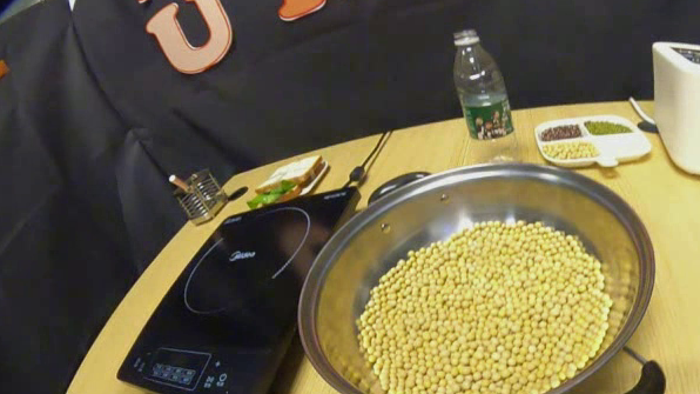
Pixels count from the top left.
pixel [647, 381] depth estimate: 5.1 inches
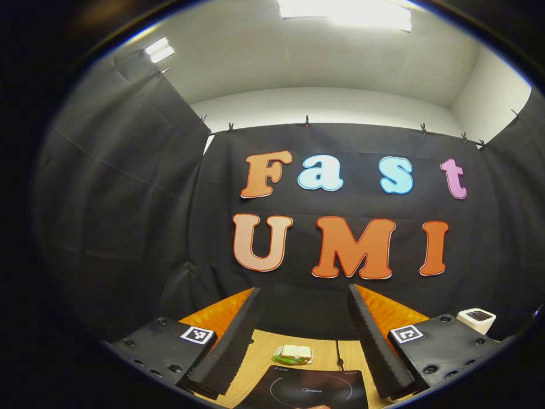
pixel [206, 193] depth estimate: 40.2 inches
